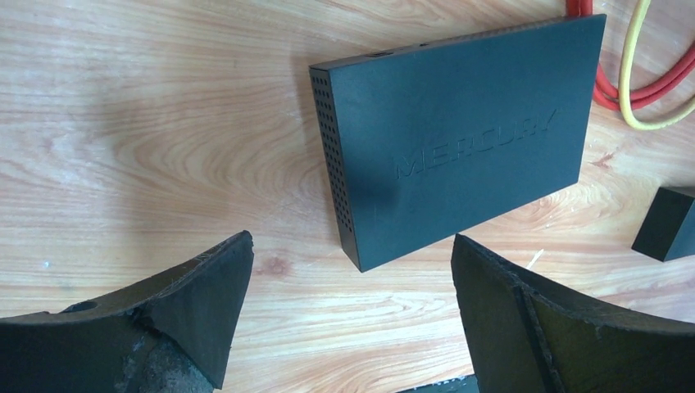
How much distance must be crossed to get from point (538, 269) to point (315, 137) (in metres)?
0.231

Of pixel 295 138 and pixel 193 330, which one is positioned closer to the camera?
pixel 193 330

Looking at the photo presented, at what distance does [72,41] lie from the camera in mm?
119

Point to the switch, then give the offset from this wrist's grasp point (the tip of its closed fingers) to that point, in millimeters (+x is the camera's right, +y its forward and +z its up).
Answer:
(459,147), offset (54, 26, 43)

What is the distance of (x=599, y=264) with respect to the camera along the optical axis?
336 millimetres

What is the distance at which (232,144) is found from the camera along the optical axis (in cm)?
15.4

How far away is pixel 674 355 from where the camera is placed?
4.9 centimetres

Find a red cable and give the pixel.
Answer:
[586, 8]

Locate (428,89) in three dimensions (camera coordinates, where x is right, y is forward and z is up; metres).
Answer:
(0.033, 0.156, 0.049)

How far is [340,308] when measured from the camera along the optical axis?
217 mm

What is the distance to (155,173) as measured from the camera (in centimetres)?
14.6

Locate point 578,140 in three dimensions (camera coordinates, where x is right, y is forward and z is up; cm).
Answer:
(13.6, 21.3, 3.6)

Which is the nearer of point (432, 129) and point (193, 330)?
point (193, 330)

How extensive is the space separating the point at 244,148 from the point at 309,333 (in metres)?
0.120

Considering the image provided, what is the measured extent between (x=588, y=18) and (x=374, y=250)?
163 mm

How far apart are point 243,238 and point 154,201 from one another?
46mm

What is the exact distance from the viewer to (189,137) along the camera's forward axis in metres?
0.146

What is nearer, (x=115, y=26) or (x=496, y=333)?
(x=496, y=333)

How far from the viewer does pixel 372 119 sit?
5.90 inches
